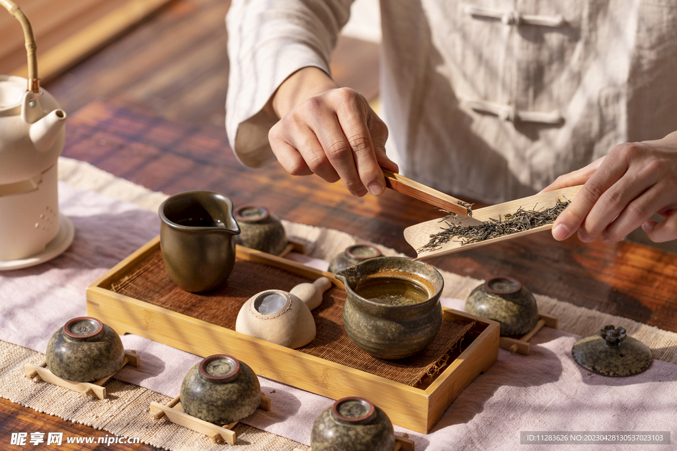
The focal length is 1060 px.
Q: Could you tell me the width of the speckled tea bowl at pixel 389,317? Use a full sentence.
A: A gripper closing on the speckled tea bowl at pixel 389,317 needs an opening of about 90 millimetres.
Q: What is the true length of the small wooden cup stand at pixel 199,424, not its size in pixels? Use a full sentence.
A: The span of the small wooden cup stand at pixel 199,424 along its longest direction is 95 millimetres.
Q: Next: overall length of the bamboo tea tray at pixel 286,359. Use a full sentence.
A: The estimate for the length of the bamboo tea tray at pixel 286,359 is 336 millimetres.
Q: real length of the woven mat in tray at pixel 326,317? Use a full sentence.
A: In real life, the woven mat in tray at pixel 326,317 is about 310 millimetres long.
